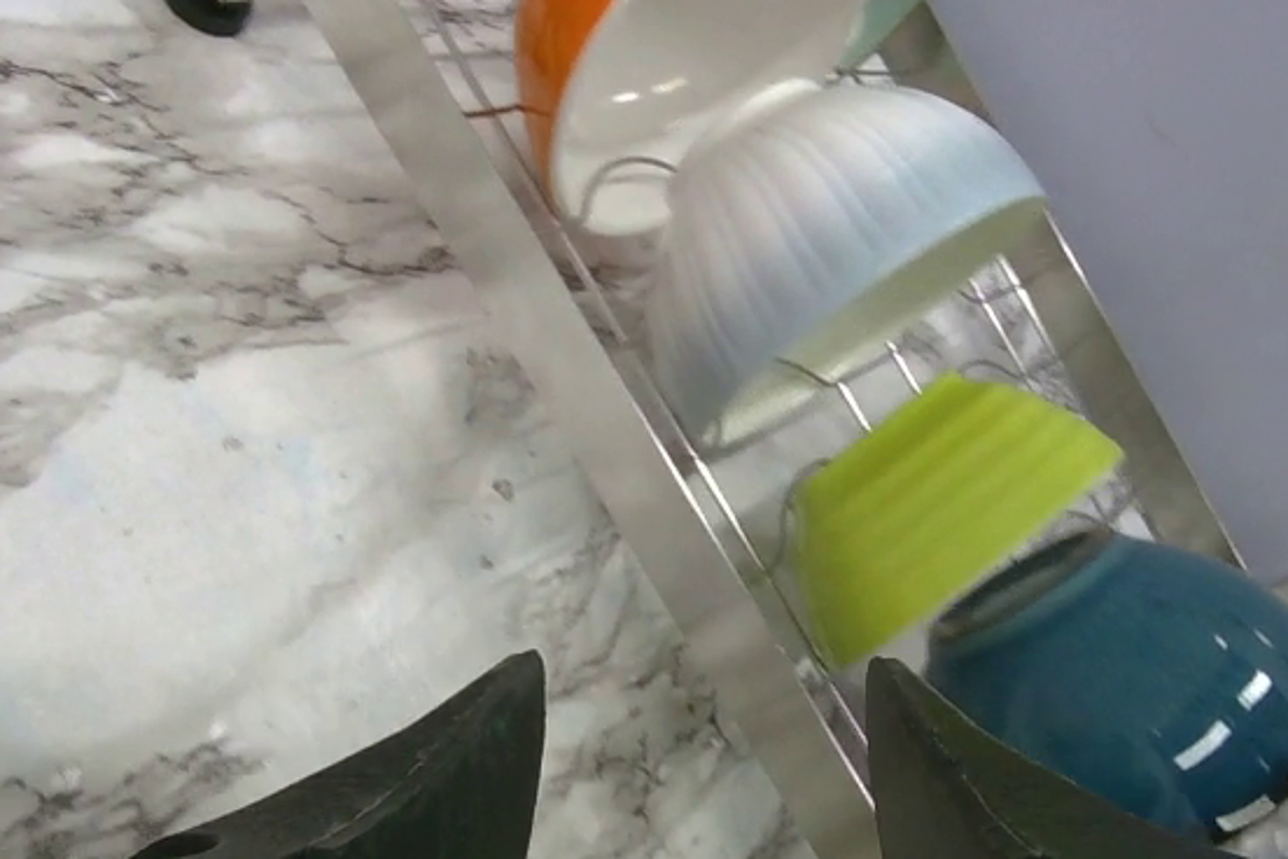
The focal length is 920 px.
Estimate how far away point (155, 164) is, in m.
0.246
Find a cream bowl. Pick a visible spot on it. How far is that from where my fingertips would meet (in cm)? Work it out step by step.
Where the fingertips would meet: at (703, 678), depth: about 14.9 cm
Cream bowl: at (834, 211), depth: about 20.7 cm
Forward = object depth - fingertip depth = 20.7 - 14.9 = 5.8 cm
Right of the fingertips: about 2.7 cm
Down from the fingertips: about -9.9 cm
Straight-line distance = sqrt(forward^2 + right^2 + down^2) = sqrt(5.8^2 + 2.7^2 + (-9.9)^2) = 11.8 cm
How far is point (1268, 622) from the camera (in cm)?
23.1
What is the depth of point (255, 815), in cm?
8.5
